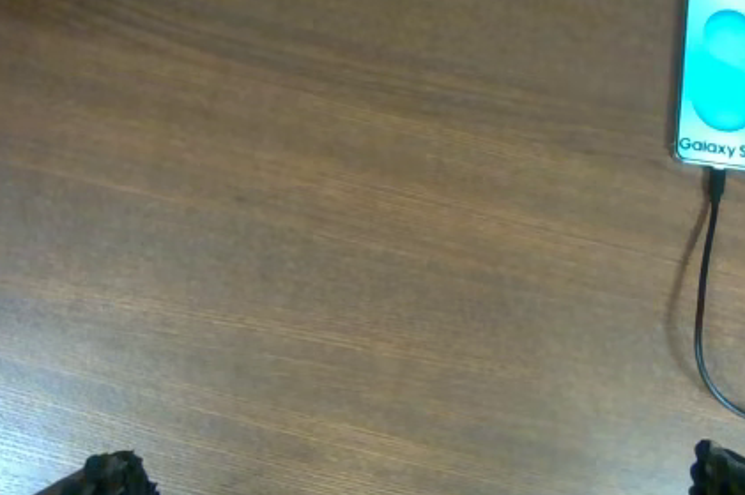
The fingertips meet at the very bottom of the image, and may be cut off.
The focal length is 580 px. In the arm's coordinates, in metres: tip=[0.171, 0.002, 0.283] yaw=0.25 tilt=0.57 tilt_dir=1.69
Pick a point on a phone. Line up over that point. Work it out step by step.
Phone: pixel (728, 83)
Spot straight below the gripper: (389, 374)
Error right in the image ~ 0.245 m
Error up in the image ~ 0.213 m
Image right, in the arm's axes = (cos(yaw), sin(yaw)) = (cos(0.25), sin(0.25)) = (0.969, 0.247)
Image up, in the arm's axes = (-sin(yaw), cos(yaw)) = (-0.247, 0.969)
Move = error right * image right + error up * image up = 0.245 * (0.969, 0.247) + 0.213 * (-0.247, 0.969) = (0.185, 0.267) m
Target = tip + move = (0.171, 0.002) + (0.185, 0.267) = (0.356, 0.269) m
Distance to move = sqrt(0.185**2 + 0.267**2) = 0.325 m
Lined up before moving (within 0.02 m)? 0.325 >= 0.02, so no
